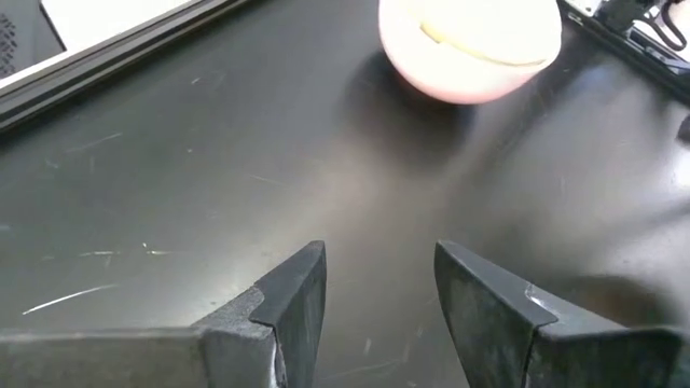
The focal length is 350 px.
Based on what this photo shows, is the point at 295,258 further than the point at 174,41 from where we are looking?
No

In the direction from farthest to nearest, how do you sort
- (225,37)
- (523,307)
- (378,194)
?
(225,37), (378,194), (523,307)

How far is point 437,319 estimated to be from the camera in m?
0.279

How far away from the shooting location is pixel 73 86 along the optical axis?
276 millimetres

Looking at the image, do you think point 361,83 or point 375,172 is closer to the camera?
point 375,172

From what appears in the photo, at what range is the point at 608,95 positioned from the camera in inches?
20.46

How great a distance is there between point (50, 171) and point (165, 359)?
0.291 metres

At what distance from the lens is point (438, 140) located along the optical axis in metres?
0.373

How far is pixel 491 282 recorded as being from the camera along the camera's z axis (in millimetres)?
75

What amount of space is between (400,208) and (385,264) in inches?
2.23

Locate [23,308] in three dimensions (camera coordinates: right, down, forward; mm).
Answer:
(-195, 67, 208)

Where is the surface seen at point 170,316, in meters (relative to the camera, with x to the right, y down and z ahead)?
(-0.116, 0.079, 0.228)

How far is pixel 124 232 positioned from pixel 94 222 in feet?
0.069

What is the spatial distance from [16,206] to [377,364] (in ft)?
0.886

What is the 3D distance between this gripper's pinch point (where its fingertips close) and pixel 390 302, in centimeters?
17.9

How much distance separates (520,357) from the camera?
0.061 m

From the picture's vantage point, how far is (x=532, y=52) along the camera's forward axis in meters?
0.331

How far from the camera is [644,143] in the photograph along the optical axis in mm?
484

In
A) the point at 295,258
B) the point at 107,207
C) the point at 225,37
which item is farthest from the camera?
the point at 225,37

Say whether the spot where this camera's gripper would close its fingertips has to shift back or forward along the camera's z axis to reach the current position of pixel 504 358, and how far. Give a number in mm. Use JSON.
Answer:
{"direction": "back", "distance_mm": 43}

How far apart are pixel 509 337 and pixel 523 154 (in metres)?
0.386

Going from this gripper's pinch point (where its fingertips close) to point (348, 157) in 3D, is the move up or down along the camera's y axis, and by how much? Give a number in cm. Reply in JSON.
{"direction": "up", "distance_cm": 5.6}

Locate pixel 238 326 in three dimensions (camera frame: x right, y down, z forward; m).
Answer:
(-0.018, 0.021, 0.058)

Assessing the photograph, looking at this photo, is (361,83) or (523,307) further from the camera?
(361,83)

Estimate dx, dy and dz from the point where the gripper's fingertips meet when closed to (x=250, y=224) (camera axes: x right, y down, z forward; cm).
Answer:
(-8.6, 0.3, 16.2)

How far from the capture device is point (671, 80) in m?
0.586

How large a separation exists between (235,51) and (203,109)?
0.083m
